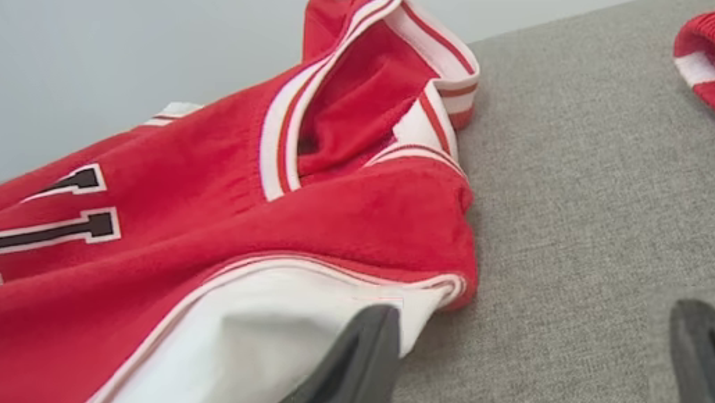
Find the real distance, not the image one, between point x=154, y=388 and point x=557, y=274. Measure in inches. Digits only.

4.4

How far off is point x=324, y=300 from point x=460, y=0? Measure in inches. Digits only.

16.7

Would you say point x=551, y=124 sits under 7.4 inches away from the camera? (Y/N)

N

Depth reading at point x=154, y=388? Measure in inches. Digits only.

7.3

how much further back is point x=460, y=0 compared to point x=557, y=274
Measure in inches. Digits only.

14.1

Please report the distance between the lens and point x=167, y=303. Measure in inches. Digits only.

8.5

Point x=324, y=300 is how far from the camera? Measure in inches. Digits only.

7.4

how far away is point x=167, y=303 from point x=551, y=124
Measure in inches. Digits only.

6.1

